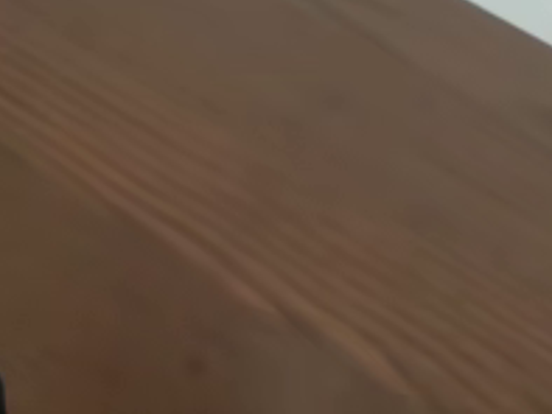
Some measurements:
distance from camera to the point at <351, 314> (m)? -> roughly 0.347 metres
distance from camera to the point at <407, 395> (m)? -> roughly 0.325 metres
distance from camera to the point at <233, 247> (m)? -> roughly 0.354 metres
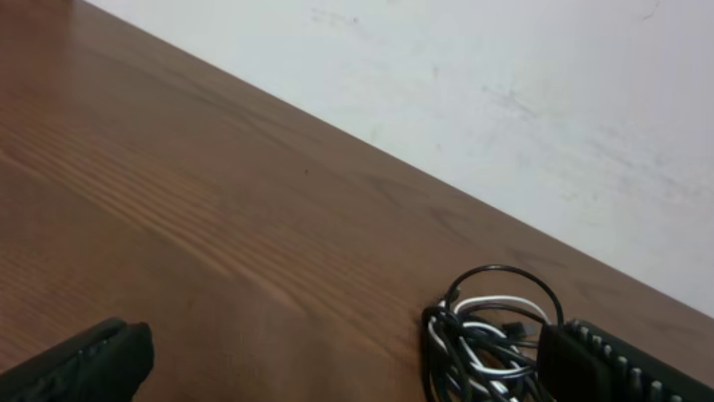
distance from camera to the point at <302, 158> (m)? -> roughly 0.492 metres
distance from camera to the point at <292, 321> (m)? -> roughly 0.308 metres
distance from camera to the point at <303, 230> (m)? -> roughly 0.393 metres
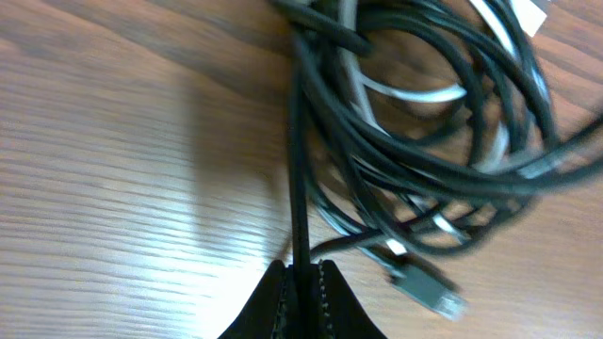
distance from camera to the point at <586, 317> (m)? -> roughly 0.170 metres
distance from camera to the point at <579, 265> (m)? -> roughly 0.163 metres
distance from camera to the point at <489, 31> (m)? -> roughly 0.124 metres
